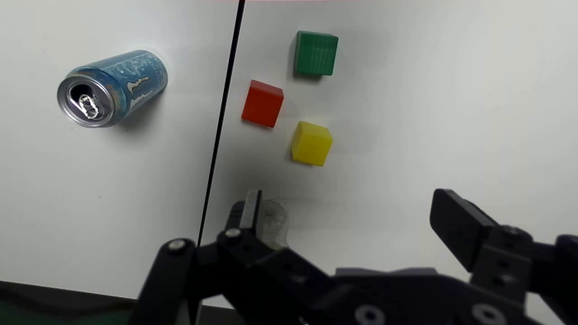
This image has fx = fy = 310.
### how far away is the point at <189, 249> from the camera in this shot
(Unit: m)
about 0.107 meters

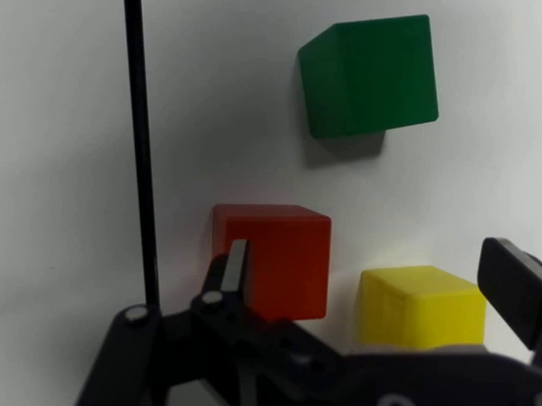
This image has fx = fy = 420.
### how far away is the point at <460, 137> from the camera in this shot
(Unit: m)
about 0.259 meters

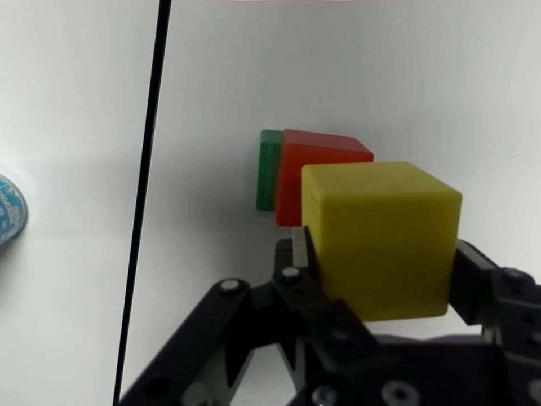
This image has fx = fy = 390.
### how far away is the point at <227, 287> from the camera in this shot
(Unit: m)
about 0.116 meters

